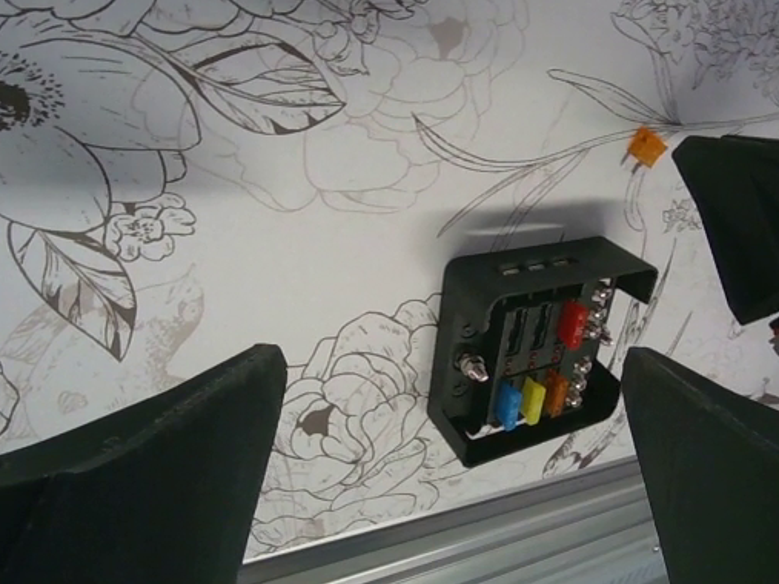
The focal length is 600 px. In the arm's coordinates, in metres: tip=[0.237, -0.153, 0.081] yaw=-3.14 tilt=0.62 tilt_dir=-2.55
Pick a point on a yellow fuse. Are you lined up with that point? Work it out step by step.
Yellow fuse: pixel (533, 391)
Where the gripper would land if lowered straight down: (325, 236)
Offset right in the picture ≈ 0.072 m
Offset up in the picture ≈ -0.077 m
Picture right, in the arm's axes = (cos(yaw), sin(yaw)) = (cos(-3.14), sin(-3.14)) = (-1.000, -0.002)
Picture up, in the arm's axes = (-sin(yaw), cos(yaw)) = (0.002, -1.000)
Move = offset right × picture right + offset up × picture up = 0.072 × (-1.000, -0.002) + (-0.077) × (0.002, -1.000) = (-0.072, 0.077) m
New position = tip + move = (0.237, -0.153) + (-0.072, 0.077) = (0.165, -0.076) m
Distance to move = √((-0.072)² + 0.077²) = 0.105 m
Lined up (within 0.02 m)? 0.105 ≥ 0.02, so no
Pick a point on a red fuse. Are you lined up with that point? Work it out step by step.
Red fuse: pixel (573, 312)
Where the gripper would land if lowered straight down: (325, 236)
Offset right in the picture ≈ 0.090 m
Offset up in the picture ≈ -0.044 m
Picture right, in the arm's axes = (cos(yaw), sin(yaw)) = (cos(-3.14), sin(-3.14)) = (-1.000, -0.002)
Picture up, in the arm's axes = (-sin(yaw), cos(yaw)) = (0.002, -1.000)
Move = offset right × picture right + offset up × picture up = 0.090 × (-1.000, -0.002) + (-0.044) × (0.002, -1.000) = (-0.090, 0.044) m
New position = tip + move = (0.237, -0.153) + (-0.090, 0.044) = (0.147, -0.109) m
Distance to move = √((-0.090)² + 0.044²) = 0.100 m
Lined up (within 0.02 m)? 0.100 ≥ 0.02, so no
